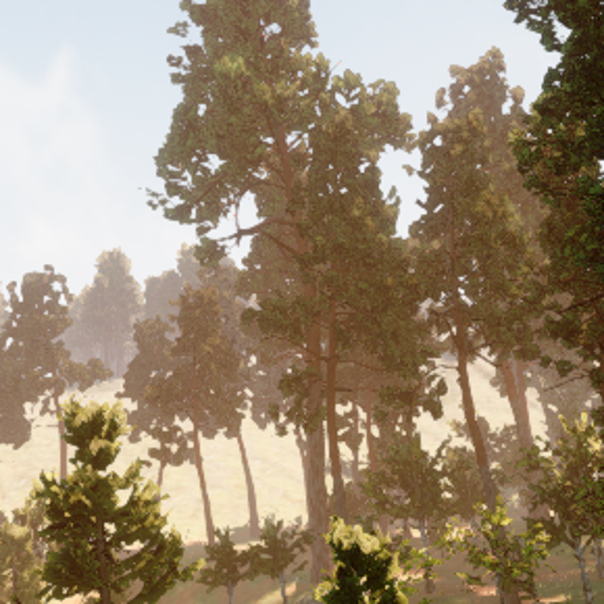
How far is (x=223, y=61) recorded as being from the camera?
42.3m

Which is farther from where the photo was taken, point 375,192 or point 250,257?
point 250,257

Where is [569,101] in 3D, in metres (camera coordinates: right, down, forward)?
(10.16, -7.56, 24.52)

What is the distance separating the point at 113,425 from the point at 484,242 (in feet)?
75.7

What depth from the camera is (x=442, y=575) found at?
4368 centimetres

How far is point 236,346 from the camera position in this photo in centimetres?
7606

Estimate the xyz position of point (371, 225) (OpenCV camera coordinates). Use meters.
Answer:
(4.40, -4.58, 40.26)

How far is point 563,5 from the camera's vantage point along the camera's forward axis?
24709 millimetres

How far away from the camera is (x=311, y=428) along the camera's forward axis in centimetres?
4216

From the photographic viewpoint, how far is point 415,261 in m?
46.7

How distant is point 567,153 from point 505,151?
3387cm

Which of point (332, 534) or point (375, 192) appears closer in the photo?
point (332, 534)

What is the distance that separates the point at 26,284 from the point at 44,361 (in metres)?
10.5

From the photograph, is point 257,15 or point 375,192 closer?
point 375,192

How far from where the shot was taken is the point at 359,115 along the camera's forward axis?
47.3m

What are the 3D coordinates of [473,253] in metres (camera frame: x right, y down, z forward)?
(10.27, -2.87, 38.64)

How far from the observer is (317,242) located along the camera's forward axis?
3853 centimetres

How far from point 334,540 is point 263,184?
47674 millimetres

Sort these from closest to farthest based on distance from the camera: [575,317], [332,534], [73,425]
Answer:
[332,534] < [73,425] < [575,317]

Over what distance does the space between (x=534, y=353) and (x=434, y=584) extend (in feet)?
52.7

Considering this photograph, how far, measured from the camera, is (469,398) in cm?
3881

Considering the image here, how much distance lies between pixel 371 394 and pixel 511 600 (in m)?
25.7

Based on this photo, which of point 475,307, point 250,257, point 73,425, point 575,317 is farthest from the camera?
point 250,257
